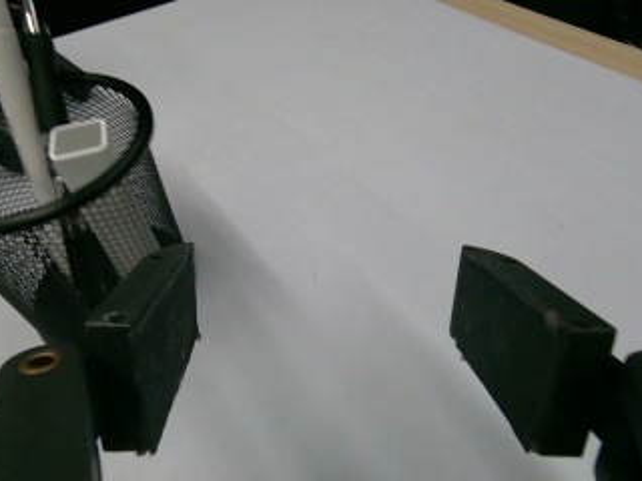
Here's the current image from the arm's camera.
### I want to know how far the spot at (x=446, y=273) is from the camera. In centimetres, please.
I'd say 23.2 centimetres.

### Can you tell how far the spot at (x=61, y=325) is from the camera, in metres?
0.174 metres, roughly.

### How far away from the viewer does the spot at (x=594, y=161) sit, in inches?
I'd say 11.5 inches.

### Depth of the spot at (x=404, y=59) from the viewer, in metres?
Approximately 0.376 metres.

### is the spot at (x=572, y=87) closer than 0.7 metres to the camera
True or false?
true

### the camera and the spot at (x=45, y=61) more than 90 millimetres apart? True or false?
true

